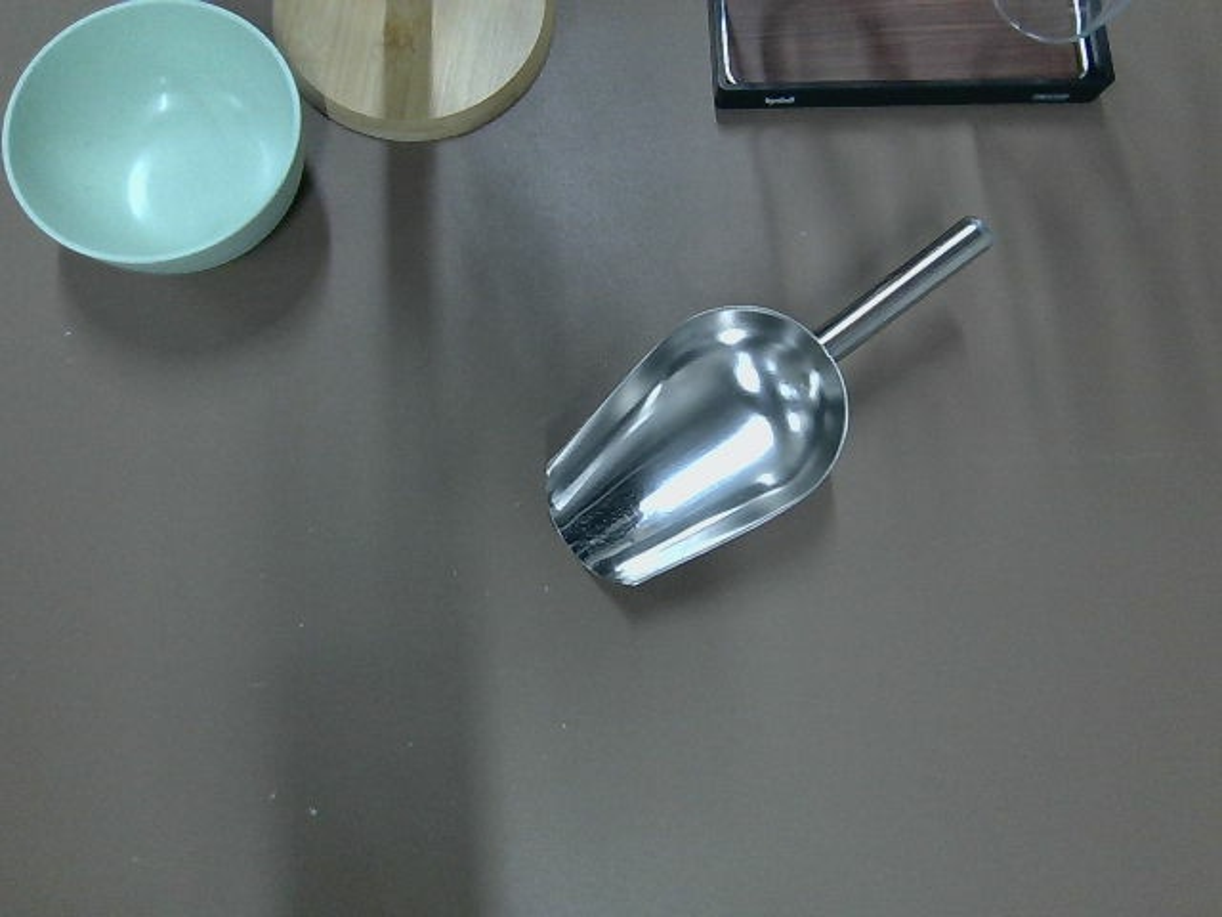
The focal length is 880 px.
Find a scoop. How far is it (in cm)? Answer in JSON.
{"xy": [722, 428], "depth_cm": 41.9}
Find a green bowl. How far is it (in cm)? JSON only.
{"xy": [155, 119], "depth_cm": 44.9}
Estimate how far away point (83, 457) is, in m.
0.43
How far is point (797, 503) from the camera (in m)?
0.40
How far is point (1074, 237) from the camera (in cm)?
46.8
